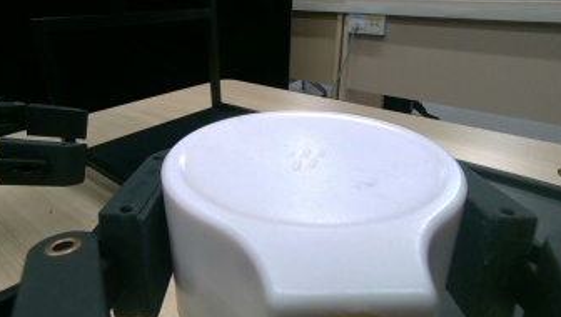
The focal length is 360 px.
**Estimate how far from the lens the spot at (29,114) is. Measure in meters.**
0.165 meters.

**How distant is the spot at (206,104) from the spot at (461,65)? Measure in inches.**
36.4 inches.

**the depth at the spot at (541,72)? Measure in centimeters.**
95.4 centimeters.

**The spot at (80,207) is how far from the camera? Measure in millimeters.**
178 millimeters.

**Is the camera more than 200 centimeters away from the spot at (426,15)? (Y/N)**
N.

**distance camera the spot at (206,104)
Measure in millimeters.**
341 millimeters.

